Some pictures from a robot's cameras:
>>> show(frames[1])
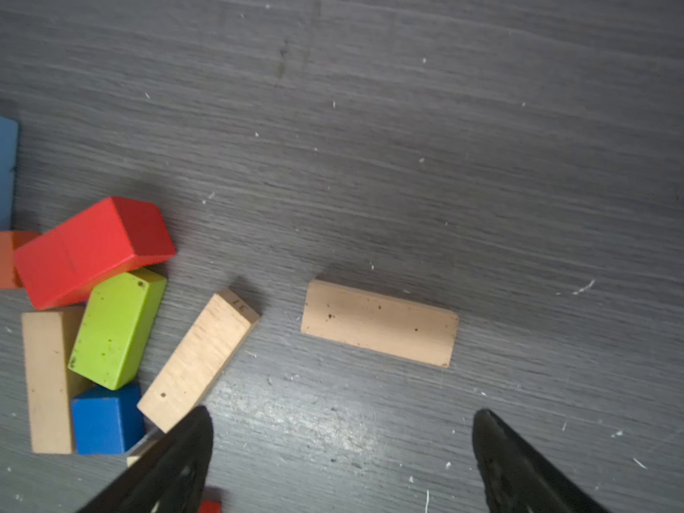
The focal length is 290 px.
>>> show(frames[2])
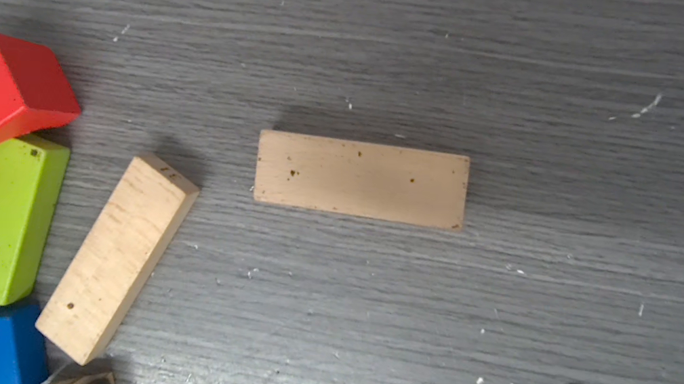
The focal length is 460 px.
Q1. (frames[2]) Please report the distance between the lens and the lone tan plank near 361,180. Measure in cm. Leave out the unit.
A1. 15.7

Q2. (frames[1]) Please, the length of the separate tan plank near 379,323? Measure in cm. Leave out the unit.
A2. 7.3

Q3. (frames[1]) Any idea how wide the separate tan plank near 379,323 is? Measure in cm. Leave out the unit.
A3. 2.6

